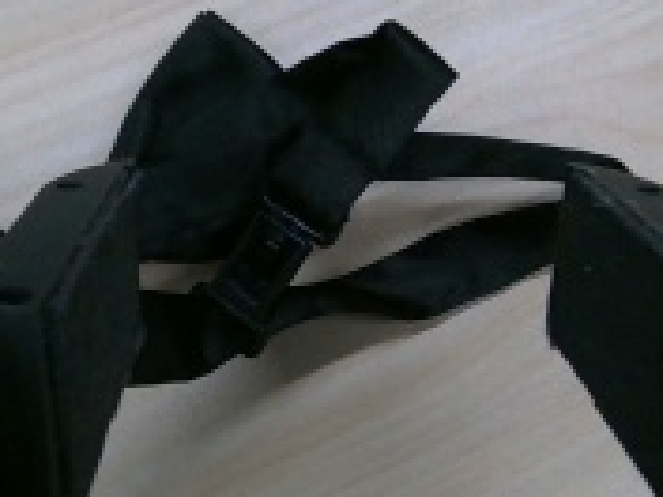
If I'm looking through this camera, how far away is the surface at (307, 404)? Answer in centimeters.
about 15 cm
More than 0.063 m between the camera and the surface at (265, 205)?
yep
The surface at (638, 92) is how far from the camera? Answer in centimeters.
about 17 cm
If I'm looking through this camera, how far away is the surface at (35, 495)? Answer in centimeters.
about 8 cm
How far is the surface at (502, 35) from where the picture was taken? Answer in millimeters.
about 169 mm
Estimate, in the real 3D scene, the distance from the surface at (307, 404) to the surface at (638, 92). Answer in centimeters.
about 9 cm
